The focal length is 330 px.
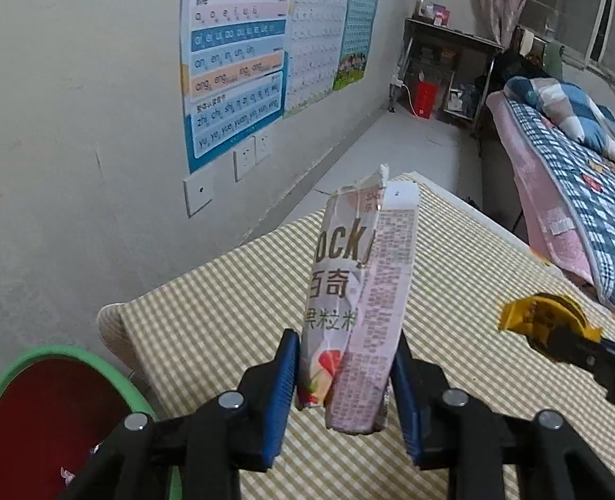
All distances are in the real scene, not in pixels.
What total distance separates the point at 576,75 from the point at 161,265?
9.909ft

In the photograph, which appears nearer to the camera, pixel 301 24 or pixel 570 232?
pixel 570 232

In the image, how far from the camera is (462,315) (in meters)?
0.345

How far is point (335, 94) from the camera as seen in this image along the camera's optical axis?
1.192m

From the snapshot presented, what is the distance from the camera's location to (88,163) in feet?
1.271

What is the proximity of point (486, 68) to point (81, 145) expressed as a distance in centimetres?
261.3

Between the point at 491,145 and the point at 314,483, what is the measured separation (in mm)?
1969

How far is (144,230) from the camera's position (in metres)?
0.558

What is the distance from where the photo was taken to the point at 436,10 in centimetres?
184.3

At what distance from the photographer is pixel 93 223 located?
435mm

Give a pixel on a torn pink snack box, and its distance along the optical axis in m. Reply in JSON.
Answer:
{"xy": [360, 305], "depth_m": 0.110}

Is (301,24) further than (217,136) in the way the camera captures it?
Yes

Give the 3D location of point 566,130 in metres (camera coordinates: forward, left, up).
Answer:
(0.983, -1.084, 0.530)

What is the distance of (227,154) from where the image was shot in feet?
2.381

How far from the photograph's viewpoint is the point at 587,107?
38.69 inches

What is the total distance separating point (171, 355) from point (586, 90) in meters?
3.108

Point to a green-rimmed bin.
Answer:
(20, 442)

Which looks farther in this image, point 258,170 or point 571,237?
point 258,170

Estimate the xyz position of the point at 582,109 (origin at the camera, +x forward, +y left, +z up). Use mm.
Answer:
(975, -1223, 662)
